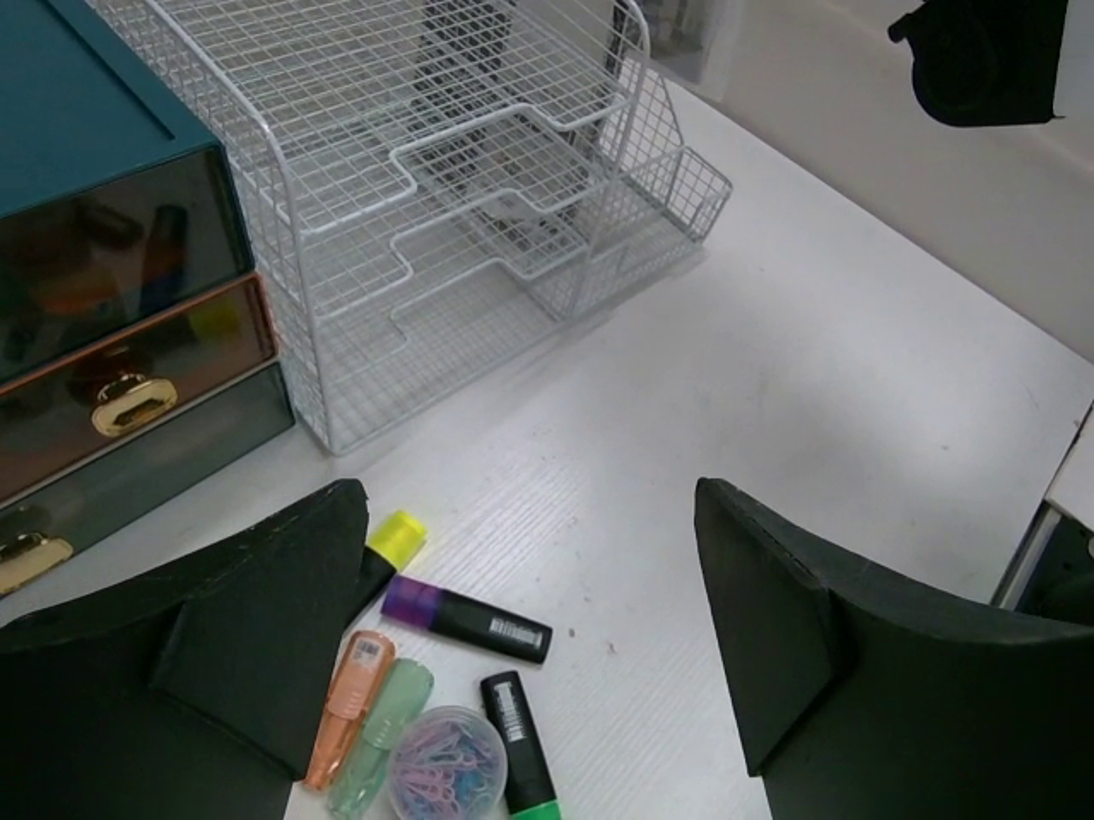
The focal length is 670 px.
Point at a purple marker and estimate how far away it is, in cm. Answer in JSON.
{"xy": [464, 619], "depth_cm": 40.5}
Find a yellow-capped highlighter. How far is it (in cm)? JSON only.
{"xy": [397, 542], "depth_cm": 42.2}
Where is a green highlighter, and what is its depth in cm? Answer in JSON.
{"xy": [518, 743], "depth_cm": 37.4}
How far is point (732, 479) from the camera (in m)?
0.51
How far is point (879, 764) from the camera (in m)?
0.07
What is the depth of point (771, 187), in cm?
71.1
